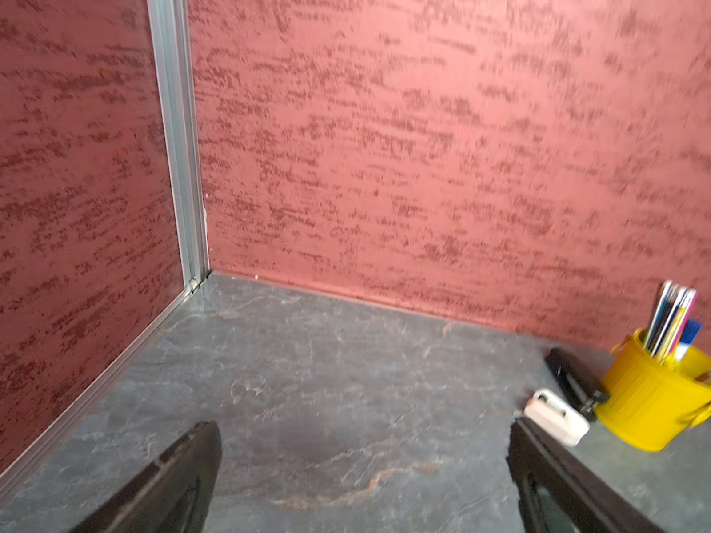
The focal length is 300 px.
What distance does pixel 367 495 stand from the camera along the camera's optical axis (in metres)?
0.292

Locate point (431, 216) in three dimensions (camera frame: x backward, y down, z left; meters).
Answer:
(-0.488, -0.077, -0.126)

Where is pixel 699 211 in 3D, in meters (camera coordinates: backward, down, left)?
(-0.440, -0.079, -0.523)

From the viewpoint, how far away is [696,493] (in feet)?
1.132

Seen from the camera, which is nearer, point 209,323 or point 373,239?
point 209,323

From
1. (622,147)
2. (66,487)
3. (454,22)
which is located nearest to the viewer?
(66,487)

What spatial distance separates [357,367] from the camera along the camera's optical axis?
421mm

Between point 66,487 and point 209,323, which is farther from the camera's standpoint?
point 209,323

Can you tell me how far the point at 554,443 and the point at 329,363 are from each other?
35.7cm

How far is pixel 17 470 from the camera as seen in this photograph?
0.305 meters

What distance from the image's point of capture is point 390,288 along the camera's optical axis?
1.838 ft

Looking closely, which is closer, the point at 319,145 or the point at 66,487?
the point at 66,487

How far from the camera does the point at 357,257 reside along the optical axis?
0.536 m

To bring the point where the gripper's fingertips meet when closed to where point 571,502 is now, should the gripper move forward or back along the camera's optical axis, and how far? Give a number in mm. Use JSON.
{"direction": "back", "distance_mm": 29}

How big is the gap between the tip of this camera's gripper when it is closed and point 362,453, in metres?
0.268

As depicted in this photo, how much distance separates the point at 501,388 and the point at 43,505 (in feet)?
1.634

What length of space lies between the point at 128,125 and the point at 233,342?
0.290 metres

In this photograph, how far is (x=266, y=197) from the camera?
504 millimetres

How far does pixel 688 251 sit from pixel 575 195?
0.221 meters

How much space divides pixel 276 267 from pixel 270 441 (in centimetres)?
30.2

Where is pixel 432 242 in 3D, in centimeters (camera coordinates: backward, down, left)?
(-50.8, -3.9, -13.2)

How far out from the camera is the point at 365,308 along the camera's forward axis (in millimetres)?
528

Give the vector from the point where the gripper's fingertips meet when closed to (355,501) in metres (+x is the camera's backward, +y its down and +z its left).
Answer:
(-0.192, 0.160, 0.002)

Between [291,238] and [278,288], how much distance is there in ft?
0.284

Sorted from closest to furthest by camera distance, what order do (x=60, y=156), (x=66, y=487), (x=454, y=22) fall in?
(x=66, y=487) → (x=60, y=156) → (x=454, y=22)

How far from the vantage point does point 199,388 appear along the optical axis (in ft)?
1.167

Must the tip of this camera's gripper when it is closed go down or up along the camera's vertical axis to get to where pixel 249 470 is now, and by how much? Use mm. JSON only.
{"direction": "down", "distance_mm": 136}
